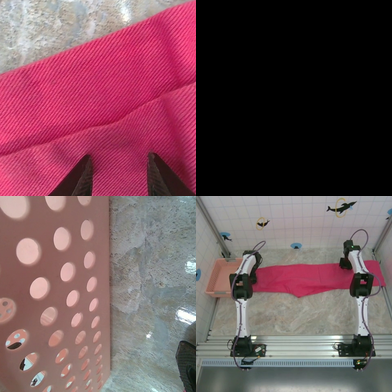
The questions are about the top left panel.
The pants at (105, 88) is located 38 mm from the end effector's fingertips.
